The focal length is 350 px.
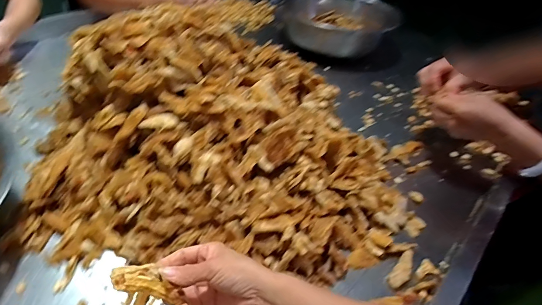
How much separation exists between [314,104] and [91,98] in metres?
0.388

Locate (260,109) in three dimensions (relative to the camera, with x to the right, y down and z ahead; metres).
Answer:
(-0.019, -0.067, 0.536)

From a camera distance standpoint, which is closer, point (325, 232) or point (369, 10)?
point (325, 232)

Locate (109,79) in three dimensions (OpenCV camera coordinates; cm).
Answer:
(-22.5, -10.1, 45.8)

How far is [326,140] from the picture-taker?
57.2cm

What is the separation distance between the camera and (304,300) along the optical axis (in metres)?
0.314

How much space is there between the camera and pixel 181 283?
31.3cm

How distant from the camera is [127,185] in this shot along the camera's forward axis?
0.443 m

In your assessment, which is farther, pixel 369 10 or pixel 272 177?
pixel 369 10

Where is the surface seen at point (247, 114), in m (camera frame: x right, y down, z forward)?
(-0.037, -0.057, 0.516)

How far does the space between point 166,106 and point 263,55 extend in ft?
0.856

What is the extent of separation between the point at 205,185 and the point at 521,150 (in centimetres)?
44.7

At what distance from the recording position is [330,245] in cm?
47.4

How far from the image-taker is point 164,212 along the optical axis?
439 millimetres

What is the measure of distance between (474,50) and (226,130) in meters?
0.574

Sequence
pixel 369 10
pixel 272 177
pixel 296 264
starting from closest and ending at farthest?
pixel 296 264, pixel 272 177, pixel 369 10

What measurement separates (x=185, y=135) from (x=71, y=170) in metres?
0.161

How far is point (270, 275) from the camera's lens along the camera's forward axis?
316 millimetres

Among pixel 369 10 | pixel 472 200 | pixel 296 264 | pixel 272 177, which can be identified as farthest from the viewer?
pixel 369 10

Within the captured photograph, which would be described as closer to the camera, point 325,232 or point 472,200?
point 325,232

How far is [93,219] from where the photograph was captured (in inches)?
17.26

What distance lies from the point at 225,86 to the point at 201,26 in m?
0.100

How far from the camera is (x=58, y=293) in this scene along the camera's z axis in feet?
1.256
